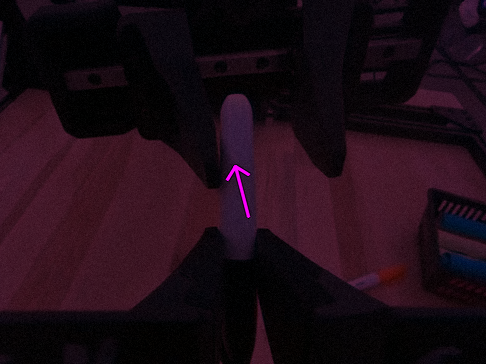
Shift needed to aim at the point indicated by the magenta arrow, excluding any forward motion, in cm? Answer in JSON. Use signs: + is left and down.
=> {"left_cm": 0.2, "down_cm": -2.5}
